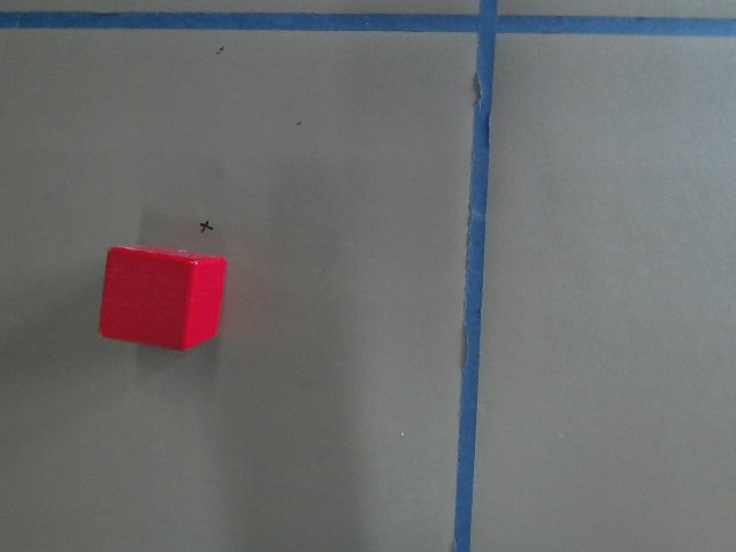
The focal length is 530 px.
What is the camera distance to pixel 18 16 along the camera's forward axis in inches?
12.88

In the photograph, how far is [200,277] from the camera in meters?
0.289

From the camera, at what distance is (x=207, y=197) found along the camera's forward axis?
0.327 meters

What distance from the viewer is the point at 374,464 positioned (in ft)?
1.082

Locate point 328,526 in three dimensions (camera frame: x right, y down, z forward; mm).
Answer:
(-26, 158, 333)

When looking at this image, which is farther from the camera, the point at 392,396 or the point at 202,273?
the point at 392,396

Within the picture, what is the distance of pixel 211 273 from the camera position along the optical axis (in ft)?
0.999

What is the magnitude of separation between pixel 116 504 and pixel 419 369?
212mm

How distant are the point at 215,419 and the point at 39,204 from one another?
0.174 meters

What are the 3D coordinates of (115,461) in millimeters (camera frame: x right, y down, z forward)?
(-162, 120, 339)

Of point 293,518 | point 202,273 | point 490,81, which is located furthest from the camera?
point 293,518

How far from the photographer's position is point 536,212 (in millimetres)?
317

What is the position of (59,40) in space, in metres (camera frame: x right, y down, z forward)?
(-0.191, -0.144, 0.327)

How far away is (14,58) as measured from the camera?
0.329 metres

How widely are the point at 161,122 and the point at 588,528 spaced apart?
36.1 centimetres

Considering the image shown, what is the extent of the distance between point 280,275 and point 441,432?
13.8 cm

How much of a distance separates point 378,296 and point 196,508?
179mm

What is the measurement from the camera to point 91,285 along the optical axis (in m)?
0.334

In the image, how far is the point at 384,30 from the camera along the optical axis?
31.6 cm

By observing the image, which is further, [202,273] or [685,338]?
[685,338]

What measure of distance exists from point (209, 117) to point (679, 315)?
0.306m

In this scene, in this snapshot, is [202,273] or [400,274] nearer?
[202,273]

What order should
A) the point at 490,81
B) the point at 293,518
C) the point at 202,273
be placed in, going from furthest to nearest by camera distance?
the point at 293,518
the point at 490,81
the point at 202,273
